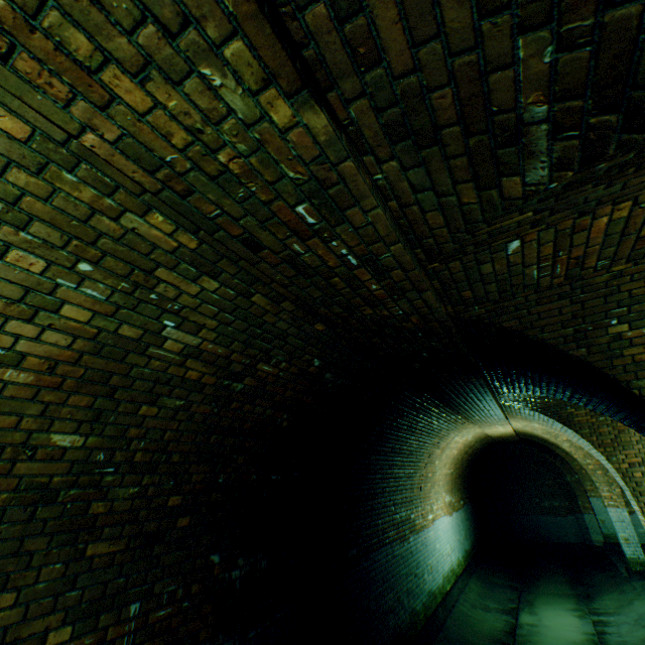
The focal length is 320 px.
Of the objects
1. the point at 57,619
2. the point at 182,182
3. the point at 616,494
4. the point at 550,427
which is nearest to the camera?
the point at 182,182

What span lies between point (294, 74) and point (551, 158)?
1000 mm

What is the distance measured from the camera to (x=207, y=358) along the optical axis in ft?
8.34

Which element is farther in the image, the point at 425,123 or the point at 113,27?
the point at 425,123

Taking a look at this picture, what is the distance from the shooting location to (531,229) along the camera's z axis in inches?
75.7

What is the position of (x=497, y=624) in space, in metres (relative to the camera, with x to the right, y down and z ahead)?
(4.35, 7.52, 8.03)

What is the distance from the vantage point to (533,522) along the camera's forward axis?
14.9 metres

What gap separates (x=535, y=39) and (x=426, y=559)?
10.1m

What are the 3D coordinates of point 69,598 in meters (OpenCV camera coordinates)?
(-1.70, 1.84, 2.16)

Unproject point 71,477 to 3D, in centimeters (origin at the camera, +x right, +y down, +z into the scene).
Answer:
(-169, 104, 216)

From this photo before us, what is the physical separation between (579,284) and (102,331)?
11.2 feet

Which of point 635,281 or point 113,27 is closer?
point 113,27

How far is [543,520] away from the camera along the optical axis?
579 inches

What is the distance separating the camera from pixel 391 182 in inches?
61.1

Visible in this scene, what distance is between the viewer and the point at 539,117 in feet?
3.62

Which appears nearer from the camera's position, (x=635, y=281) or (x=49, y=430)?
(x=49, y=430)

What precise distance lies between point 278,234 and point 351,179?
0.48 meters

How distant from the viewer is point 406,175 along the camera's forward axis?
1502 millimetres

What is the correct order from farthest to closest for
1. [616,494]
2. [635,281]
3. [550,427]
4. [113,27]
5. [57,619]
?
1. [616,494]
2. [550,427]
3. [635,281]
4. [57,619]
5. [113,27]

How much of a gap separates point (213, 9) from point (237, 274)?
1.36 metres

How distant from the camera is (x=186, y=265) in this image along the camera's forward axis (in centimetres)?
192

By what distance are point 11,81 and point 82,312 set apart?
115 cm

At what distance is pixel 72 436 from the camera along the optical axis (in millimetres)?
2111
